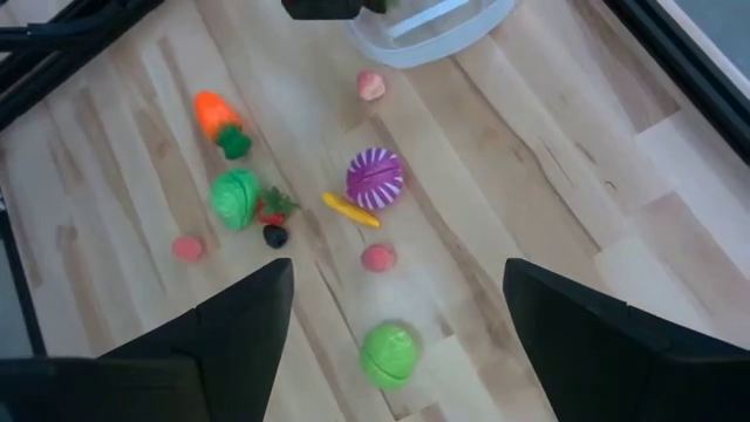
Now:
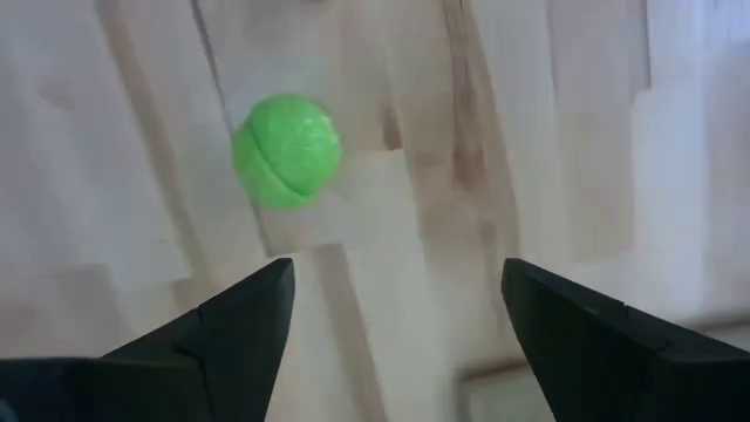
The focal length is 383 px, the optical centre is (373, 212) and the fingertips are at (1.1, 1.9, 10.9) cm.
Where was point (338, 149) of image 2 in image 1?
[413, 347]
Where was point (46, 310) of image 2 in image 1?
out of view
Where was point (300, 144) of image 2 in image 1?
[391, 351]
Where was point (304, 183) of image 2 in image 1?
[399, 372]
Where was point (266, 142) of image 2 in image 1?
[373, 355]
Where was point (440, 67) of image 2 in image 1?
[460, 282]
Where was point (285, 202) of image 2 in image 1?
[392, 385]
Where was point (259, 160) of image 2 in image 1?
[372, 365]
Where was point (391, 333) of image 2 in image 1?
out of view
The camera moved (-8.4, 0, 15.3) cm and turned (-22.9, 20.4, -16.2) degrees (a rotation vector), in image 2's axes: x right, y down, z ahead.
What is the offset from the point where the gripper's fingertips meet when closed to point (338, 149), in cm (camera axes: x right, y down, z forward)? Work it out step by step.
Match in image 1: (413, 347)
Lens distortion: small
Corrected for the turn = (413, 347) rotated by (22.9, -20.4, 16.2) degrees = (259, 177)
Disparity in x = 259 - 338 = -79 px
Pixels from centre = 259 - 373 = -114 px
Depth = (focal length * move right - pixels from centre * move ahead) / disparity = (383 * (-8.4) - (-114) * 15.3) / (-79) = (-3217.2 - (-1744.2)) / (-79) = -1473 / (-79) = 18.6 cm
Right of the camera = (x - centre x) * depth / focal length = (338 - 373) * 18.6 / 383 = -1.7 cm
Down from the camera = (y - centre y) * depth / focal length = (149 - 212) * 18.6 / 383 = -3.1 cm
From the fingertips = (right, down, depth) - fingertips = (-1.7, -3.1, 18.6) - (1.1, 1.9, 10.9) = (-2.8, -5.0, 7.7) cm
Between the fingers? no
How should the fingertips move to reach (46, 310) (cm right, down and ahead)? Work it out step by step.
Match in image 1: out of view, so can't triangulate
Depth by eye ≈ 21.2 cm
Right of the camera ≈ -18.4 cm
Down from the camera ≈ 5.5 cm
From the fingertips = (right, down, depth) - fingertips = (-18.4, 5.5, 21.2) - (1.1, 1.9, 10.9) = (-19.5, 3.6, 10.3) cm
Between the fingers? no
